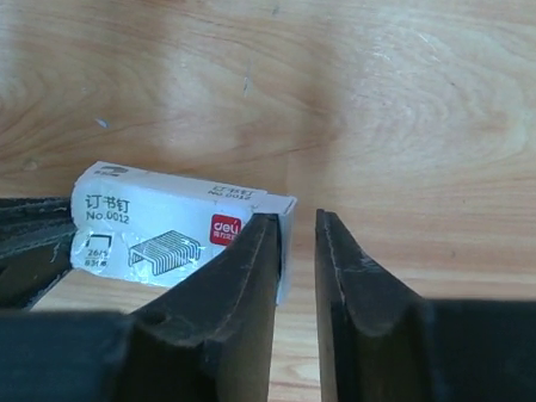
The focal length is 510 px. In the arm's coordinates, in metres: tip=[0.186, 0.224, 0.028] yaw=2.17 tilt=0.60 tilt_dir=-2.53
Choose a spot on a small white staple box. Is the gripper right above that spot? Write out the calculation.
Small white staple box: at (158, 221)
Where the gripper would land: (275, 222)
Offset right in the picture ~ -0.032 m
Offset up in the picture ~ 0.004 m
Picture right, in the arm's axes = (cos(yaw), sin(yaw)) = (cos(2.17), sin(2.17)) = (-0.564, 0.826)
Picture up, in the arm's axes = (-sin(yaw), cos(yaw)) = (-0.826, -0.564)
Move = offset right * picture right + offset up * picture up = -0.032 * (-0.564, 0.826) + 0.004 * (-0.826, -0.564) = (0.015, -0.029) m
Goal = tip + move = (0.186, 0.224) + (0.015, -0.029) = (0.201, 0.195) m
Length of the move = sqrt(0.015**2 + (-0.029)**2) = 0.033 m
Lined up (within 0.02 m)? 0.033 >= 0.02, so no
